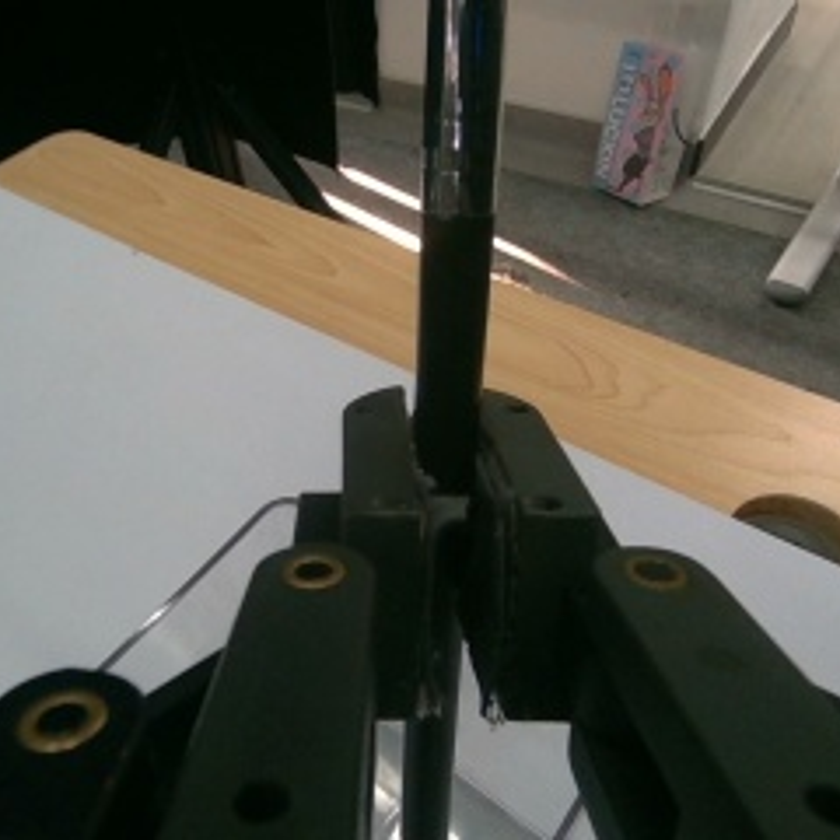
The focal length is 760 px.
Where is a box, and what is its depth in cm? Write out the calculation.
Pixel: (638, 152)
Edge pixels: (628, 202), (663, 48)
Size in pixels = √((663 - 628)² + (202 - 48)²) = 158 px
True size ≈ 28.3 cm
Distance from the camera = focal length · true size / size in pixels = 760 · 28.3 / 158 = 136.1 cm
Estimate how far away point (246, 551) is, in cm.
28.5
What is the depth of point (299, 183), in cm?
148.3
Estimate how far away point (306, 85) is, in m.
1.468
